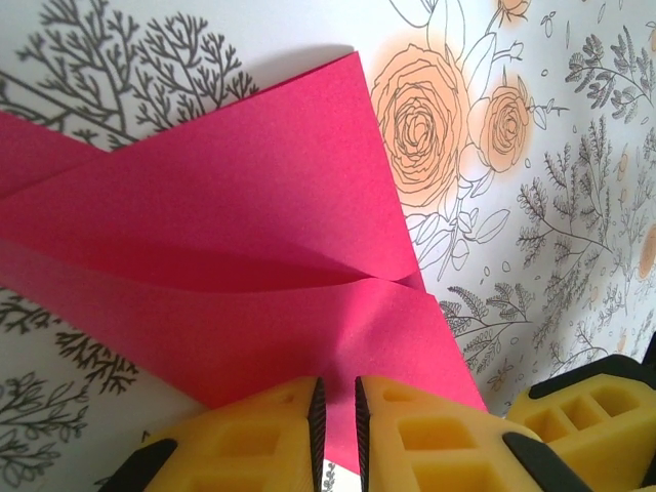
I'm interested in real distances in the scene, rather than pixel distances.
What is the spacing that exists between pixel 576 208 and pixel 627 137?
0.06 metres

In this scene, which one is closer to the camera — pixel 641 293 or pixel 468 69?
pixel 468 69

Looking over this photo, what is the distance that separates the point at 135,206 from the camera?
0.06 m

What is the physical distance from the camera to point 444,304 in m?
0.12

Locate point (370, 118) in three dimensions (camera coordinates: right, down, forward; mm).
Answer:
(8, -27, 85)

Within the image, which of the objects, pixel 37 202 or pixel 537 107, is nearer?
pixel 37 202

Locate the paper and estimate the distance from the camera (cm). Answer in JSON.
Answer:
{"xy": [236, 236], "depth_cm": 7.1}

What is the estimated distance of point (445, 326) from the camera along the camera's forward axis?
116mm

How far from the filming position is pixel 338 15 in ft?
0.26

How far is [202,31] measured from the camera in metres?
0.06

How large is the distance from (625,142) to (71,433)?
0.24 meters

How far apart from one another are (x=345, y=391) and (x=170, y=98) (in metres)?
0.07

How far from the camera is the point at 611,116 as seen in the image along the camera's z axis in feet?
0.58

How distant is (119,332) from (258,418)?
2.8cm

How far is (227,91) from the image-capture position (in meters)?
0.07

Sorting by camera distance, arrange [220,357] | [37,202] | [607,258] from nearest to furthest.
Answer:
[37,202] < [220,357] < [607,258]

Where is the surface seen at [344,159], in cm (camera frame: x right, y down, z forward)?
(0.3, -1.8, 8.3)

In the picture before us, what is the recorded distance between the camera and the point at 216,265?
70 millimetres
